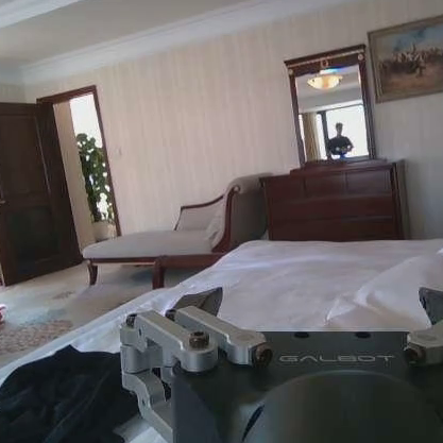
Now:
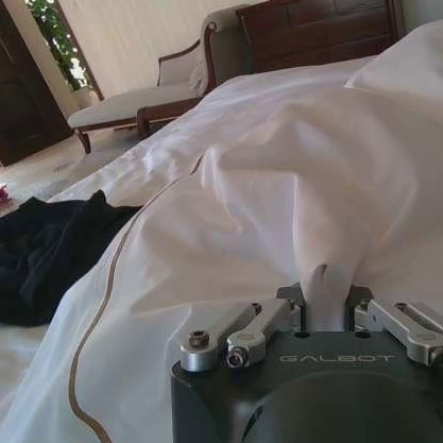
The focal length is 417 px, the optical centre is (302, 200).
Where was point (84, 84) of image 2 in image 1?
[105, 217]
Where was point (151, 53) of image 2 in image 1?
[175, 201]
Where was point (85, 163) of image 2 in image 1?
[88, 294]
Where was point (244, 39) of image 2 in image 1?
[262, 202]
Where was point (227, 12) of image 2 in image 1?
[252, 178]
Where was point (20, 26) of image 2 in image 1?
[66, 162]
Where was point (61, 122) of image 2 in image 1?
[74, 250]
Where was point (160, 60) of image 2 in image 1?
[183, 208]
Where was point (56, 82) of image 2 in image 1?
[81, 212]
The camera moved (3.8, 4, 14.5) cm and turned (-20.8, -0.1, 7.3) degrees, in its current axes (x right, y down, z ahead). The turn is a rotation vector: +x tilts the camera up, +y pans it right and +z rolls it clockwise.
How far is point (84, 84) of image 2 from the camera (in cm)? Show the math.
In image 1: (105, 217)
Lens distortion: small
With the camera's turn undone = (105, 217) rotated by (20.8, 0.1, -7.3) degrees = (92, 88)
Parallax in x = 92 - 84 = 8 px, too small to triangulate
Depth by eye ~ 494.2 cm
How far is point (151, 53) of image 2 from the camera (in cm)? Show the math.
In image 1: (175, 201)
Lens distortion: small
With the camera's turn undone = (175, 201) rotated by (20.8, 0.1, -7.3) degrees = (159, 61)
Parallax in x = 159 - 151 = 8 px, too small to triangulate
Depth by eye ~ 403.7 cm
